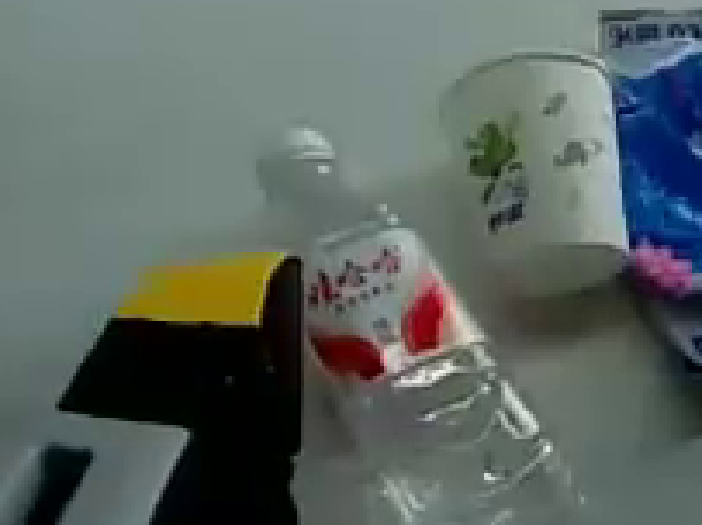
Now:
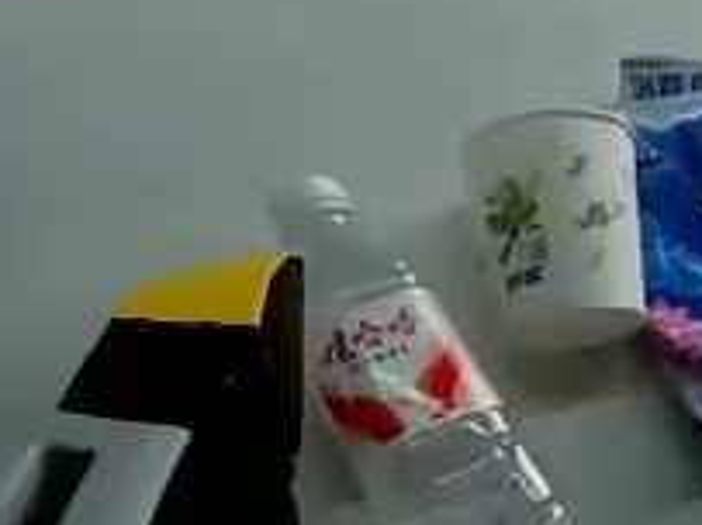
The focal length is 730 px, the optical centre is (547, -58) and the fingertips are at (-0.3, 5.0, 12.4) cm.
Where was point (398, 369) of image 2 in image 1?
[382, 307]
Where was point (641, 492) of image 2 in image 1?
[634, 433]
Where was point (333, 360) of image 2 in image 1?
[319, 302]
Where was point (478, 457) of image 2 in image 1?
[465, 395]
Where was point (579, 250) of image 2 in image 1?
[559, 188]
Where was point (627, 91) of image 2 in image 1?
[606, 42]
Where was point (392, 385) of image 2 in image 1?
[375, 323]
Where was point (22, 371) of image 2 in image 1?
[20, 357]
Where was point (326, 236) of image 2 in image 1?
[311, 187]
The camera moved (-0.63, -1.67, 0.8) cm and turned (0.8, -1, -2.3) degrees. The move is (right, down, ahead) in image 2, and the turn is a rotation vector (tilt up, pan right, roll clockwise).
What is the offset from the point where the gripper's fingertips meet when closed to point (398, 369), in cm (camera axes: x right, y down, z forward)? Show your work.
In image 1: (382, 307)
Lens distortion: too large to triangulate
Depth ≈ 18.7 cm
Right of the camera ≈ -4.4 cm
Down from the camera ≈ 12.7 cm
Offset = (right, down, depth) - fingertips = (-4.4, 12.7, 18.7) - (-0.3, 5.0, 12.4) = (-4.1, 7.7, 6.3) cm
If I closed now, would that point be between the fingertips? no
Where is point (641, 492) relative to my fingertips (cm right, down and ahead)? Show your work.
In image 1: (634, 433)
Lens distortion: too large to triangulate
Depth ≈ 20.3 cm
Right of the camera ≈ 3.3 cm
Down from the camera ≈ 19.5 cm
Offset = (right, down, depth) - fingertips = (3.3, 19.5, 20.3) - (-0.3, 5.0, 12.4) = (3.6, 14.5, 7.9) cm
If I closed now, would that point be between the fingertips? no
